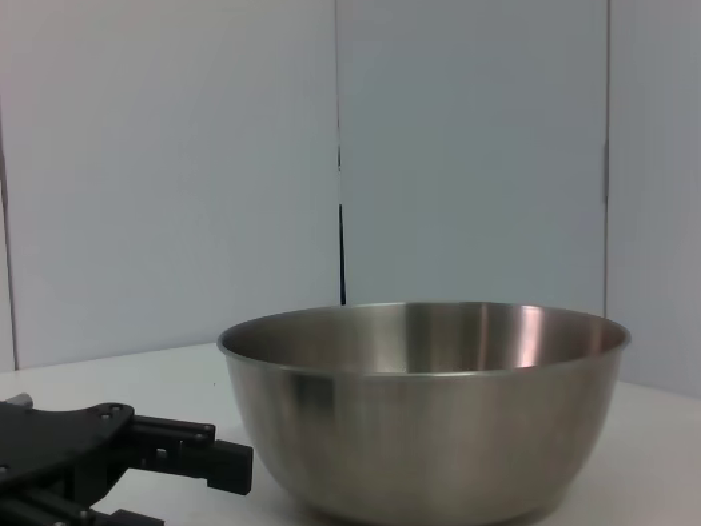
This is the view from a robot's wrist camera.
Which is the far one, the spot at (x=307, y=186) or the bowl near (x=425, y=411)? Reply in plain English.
Of the spot at (x=307, y=186) and the bowl near (x=425, y=411), the one sitting further away is the spot at (x=307, y=186).
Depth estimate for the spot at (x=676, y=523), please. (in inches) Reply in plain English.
From the viewpoint of this photo, the spot at (x=676, y=523) is 15.9 in away.
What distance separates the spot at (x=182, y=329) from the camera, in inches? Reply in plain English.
Relative to the camera, the spot at (x=182, y=329) sits at a depth of 35.3 in.
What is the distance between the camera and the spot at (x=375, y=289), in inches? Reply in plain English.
The distance from the camera to the spot at (x=375, y=289) is 37.7 in.
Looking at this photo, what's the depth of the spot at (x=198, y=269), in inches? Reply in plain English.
The spot at (x=198, y=269) appears at a camera distance of 35.4 in.
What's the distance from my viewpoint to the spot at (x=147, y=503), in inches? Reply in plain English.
From where the picture was taken, the spot at (x=147, y=503) is about 17.3 in away.
